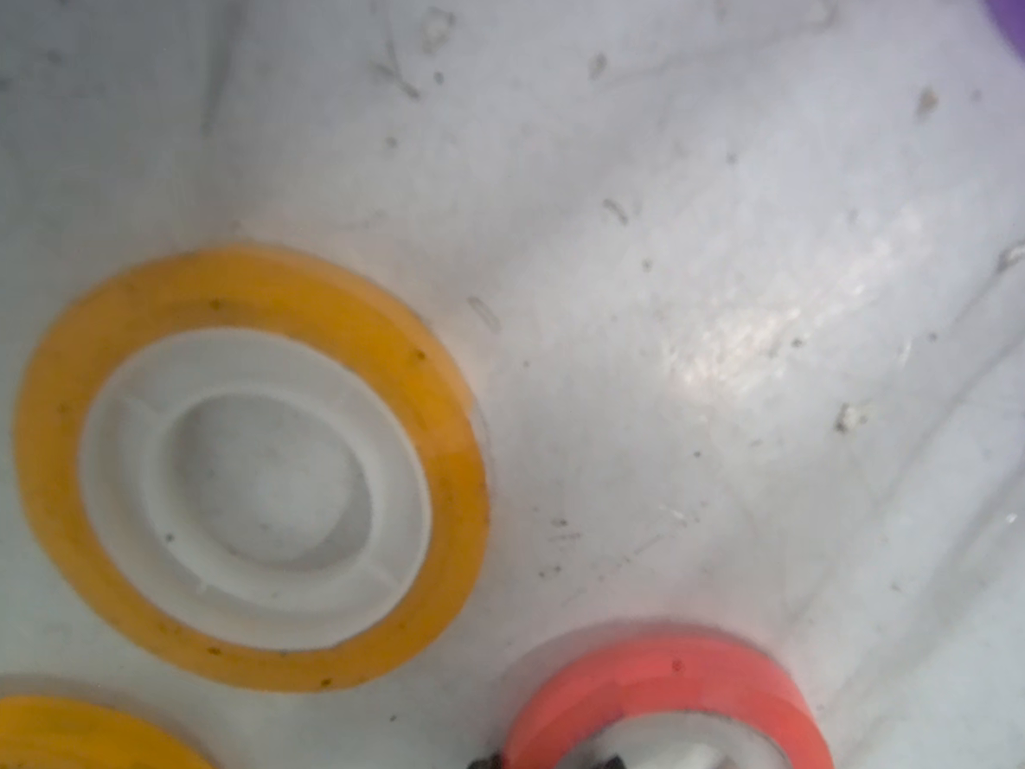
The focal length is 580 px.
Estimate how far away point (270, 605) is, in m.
0.080
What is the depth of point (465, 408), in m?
0.068
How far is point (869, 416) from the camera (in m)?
0.074
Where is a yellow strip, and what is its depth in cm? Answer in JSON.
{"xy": [253, 287], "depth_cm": 6.0}
